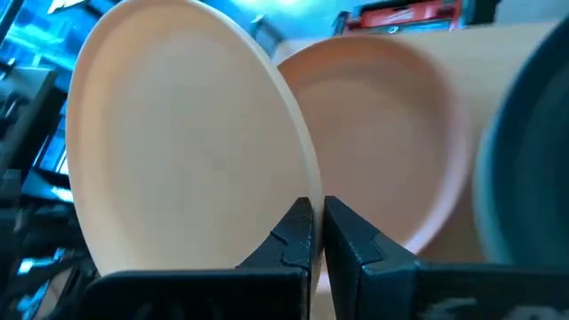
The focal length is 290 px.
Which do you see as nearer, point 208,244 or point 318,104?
point 208,244

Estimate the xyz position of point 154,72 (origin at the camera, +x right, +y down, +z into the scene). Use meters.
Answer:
(-0.074, -0.048, 0.157)

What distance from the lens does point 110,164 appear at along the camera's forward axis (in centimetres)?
18.4

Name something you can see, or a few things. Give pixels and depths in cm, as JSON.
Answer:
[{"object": "pinkish plate", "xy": [390, 133], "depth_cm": 20.0}]

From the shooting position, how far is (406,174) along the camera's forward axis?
0.609ft

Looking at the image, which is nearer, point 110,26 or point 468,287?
point 468,287

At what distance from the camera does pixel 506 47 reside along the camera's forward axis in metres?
0.176

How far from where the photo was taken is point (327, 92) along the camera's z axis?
240 mm

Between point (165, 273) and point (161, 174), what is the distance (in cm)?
14.3

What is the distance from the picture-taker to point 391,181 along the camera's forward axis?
0.189 m

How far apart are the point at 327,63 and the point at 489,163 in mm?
154

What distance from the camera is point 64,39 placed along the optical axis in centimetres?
290.1

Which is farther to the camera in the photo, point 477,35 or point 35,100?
point 35,100

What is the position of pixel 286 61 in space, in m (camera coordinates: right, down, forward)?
(-0.003, -0.089, 0.261)

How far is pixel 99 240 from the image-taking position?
0.584 feet

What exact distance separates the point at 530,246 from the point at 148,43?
21.1 centimetres

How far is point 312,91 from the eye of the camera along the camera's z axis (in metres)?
0.249

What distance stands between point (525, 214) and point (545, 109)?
0.049m
